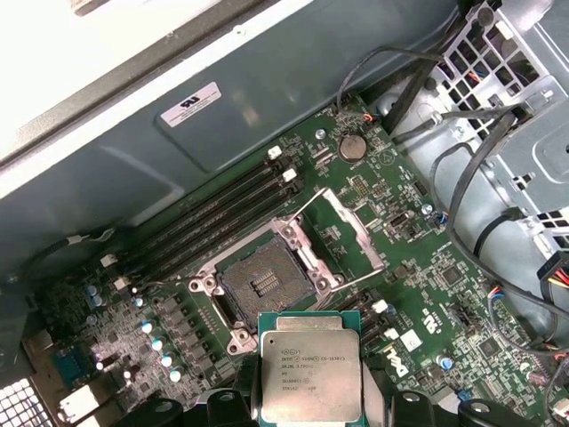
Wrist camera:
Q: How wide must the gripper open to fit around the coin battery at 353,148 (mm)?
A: Something like 22 millimetres.
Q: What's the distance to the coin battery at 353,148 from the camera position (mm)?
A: About 271 millimetres.
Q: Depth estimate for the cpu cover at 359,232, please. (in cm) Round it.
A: About 27 centimetres.
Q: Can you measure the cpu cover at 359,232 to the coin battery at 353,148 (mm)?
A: Around 65 millimetres.
